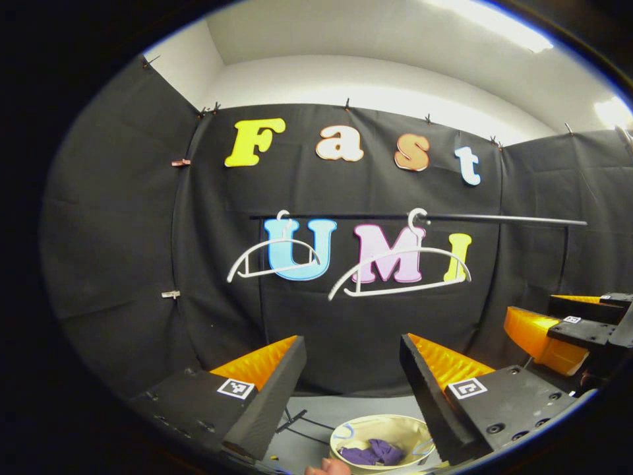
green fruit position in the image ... not in view
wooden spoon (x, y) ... wooden spoon not found
